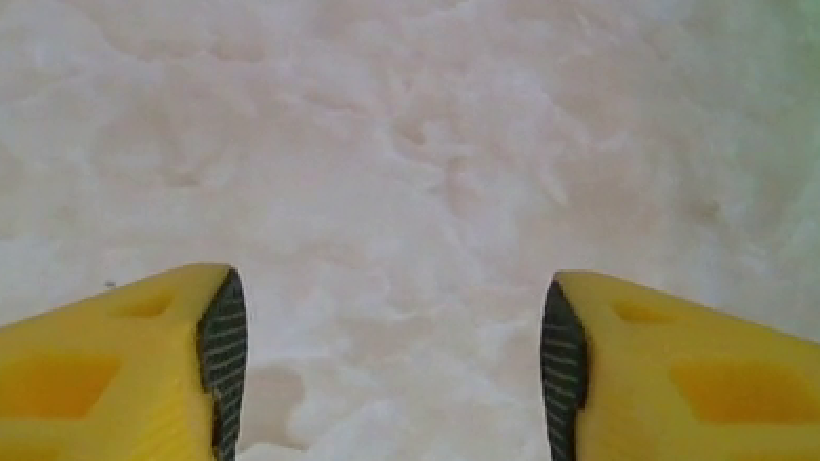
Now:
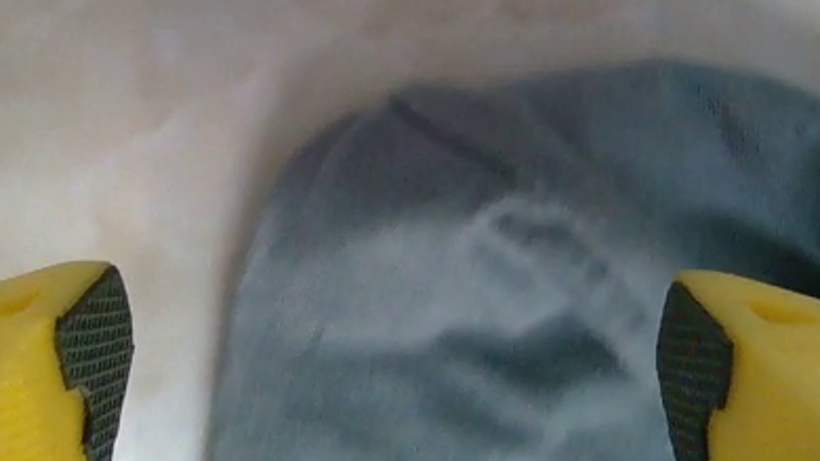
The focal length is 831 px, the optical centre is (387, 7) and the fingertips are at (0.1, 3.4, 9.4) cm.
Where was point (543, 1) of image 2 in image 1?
[235, 51]
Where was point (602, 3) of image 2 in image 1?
[266, 53]
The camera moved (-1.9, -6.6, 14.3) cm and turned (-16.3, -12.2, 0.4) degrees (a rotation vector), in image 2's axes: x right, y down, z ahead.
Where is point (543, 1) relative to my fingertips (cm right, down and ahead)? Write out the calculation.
Match in image 1: (235, 51)
Lens distortion: small
Without the rotation = (235, 51) rotated by (16.3, 12.2, -0.4) degrees = (413, -188)
Parallax in y = -188 - 1 = -189 px
Pixels from centre = -188 - 7 = -195 px
Depth = (focal length * move down - pixels from centre * move ahead) / parallax = (831 * (-6.6) - (-195) * 14.3) / (-189) = (-5484.6 - (-2788.5)) / (-189) = -2696.1 / (-189) = 14.3 cm
Right of the camera = (x - centre x) * depth / focal length = (543 - 387) * 14.3 / 831 = 2.7 cm
Down from the camera = (y - centre y) * depth / focal length = (1 - 7) * 14.3 / 831 = -0.1 cm
Offset = (right, down, depth) - fingertips = (2.7, -0.1, 14.3) - (0.1, 3.4, 9.4) = (2.6, -3.5, 4.9) cm
Would closing now pinch that exact spot? no
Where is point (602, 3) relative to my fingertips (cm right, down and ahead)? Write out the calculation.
Match in image 1: (266, 53)
Lens distortion: small
Without the rotation = (266, 53) rotated by (16.3, 12.2, -0.4) degrees = (444, -187)
Parallax in y = -187 - 3 = -190 px
Pixels from centre = -187 - 7 = -194 px
Depth = (focal length * move down - pixels from centre * move ahead) / parallax = (831 * (-6.6) - (-194) * 14.3) / (-190) = (-5484.6 - (-2774.2)) / (-190) = -2710.4 / (-190) = 14.3 cm
Right of the camera = (x - centre x) * depth / focal length = (602 - 387) * 14.3 / 831 = 3.7 cm
Down from the camera = (y - centre y) * depth / focal length = (3 - 7) * 14.3 / 831 = -0.1 cm
Offset = (right, down, depth) - fingertips = (3.7, -0.1, 14.3) - (0.1, 3.4, 9.4) = (3.6, -3.5, 4.9) cm
Would closing now pinch that exact spot? no
